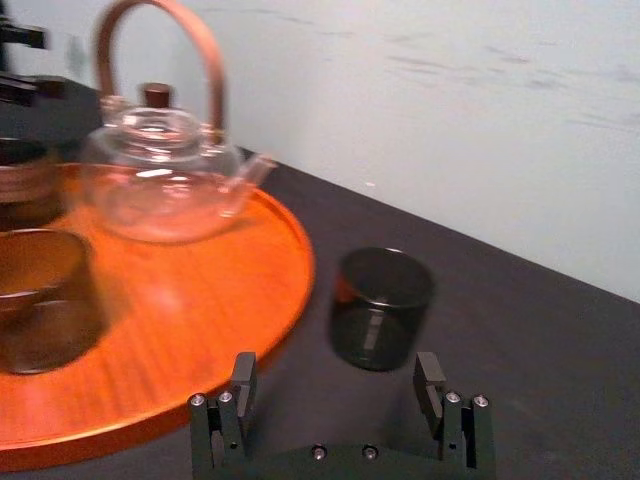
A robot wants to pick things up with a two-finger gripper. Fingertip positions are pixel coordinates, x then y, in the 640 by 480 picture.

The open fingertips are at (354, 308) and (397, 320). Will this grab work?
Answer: No

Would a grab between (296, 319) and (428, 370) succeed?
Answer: No

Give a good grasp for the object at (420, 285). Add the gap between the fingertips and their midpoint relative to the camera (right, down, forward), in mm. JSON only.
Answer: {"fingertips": [[319, 290], [439, 327]], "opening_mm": 86, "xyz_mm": [39, 43, 273]}

